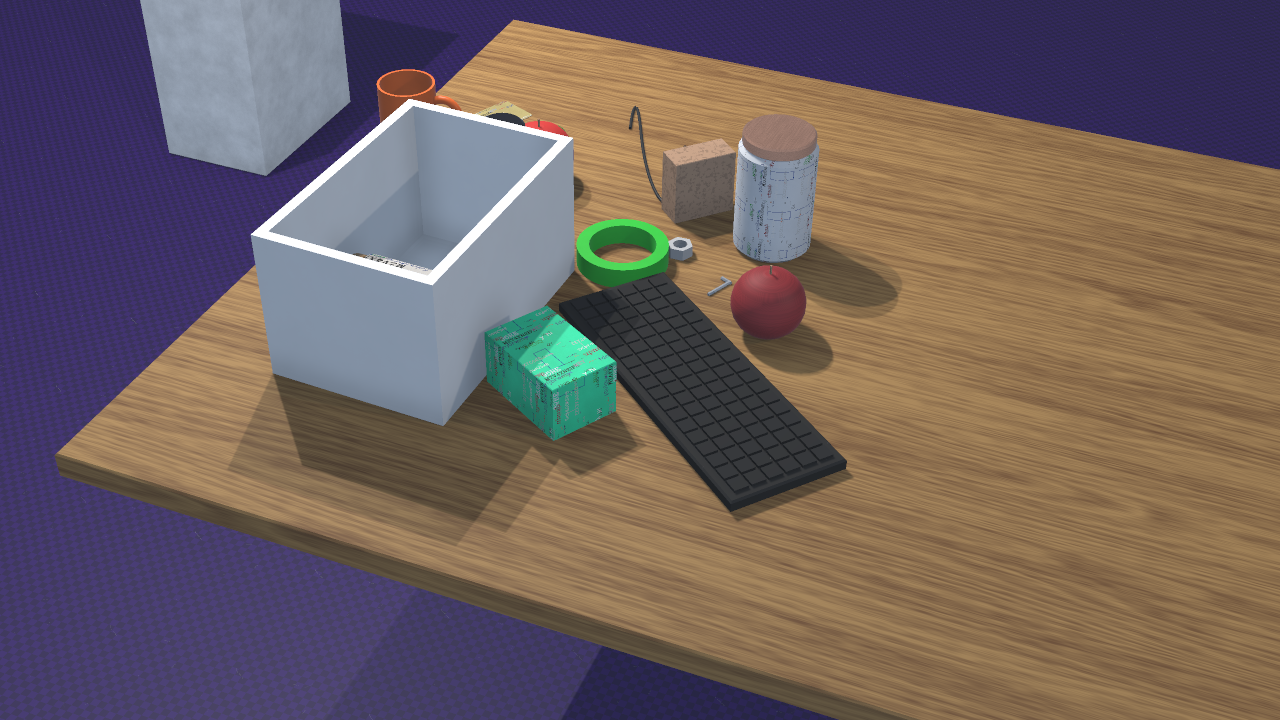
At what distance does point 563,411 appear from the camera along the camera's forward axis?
153.7 centimetres

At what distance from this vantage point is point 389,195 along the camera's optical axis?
1.73 metres

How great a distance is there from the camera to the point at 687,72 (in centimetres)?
216.5

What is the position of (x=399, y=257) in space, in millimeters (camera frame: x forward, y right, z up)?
(1793, -272, 116)

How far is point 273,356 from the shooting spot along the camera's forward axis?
63.51 inches

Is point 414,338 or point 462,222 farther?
point 462,222

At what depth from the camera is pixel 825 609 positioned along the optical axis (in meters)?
1.38

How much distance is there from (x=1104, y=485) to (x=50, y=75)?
2900mm

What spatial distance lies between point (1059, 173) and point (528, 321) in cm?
75.9

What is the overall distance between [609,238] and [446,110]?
0.24m

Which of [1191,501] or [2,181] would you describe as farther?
[2,181]

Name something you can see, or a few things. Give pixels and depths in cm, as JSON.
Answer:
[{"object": "keyboard", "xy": [703, 391], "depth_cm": 159.0}]

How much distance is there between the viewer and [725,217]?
73.89 inches

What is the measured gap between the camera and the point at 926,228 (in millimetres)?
1865

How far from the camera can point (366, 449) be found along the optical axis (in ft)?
5.04

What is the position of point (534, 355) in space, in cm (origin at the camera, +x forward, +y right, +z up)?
(155.5, -10.4, 0.4)

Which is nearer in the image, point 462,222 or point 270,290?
point 270,290

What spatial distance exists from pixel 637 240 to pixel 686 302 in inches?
5.73
